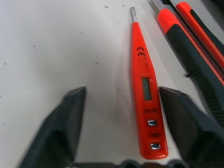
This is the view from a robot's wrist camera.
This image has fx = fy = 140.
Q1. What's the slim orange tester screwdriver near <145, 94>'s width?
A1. 1.6 cm

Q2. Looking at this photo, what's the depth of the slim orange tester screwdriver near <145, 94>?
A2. 9.4 cm

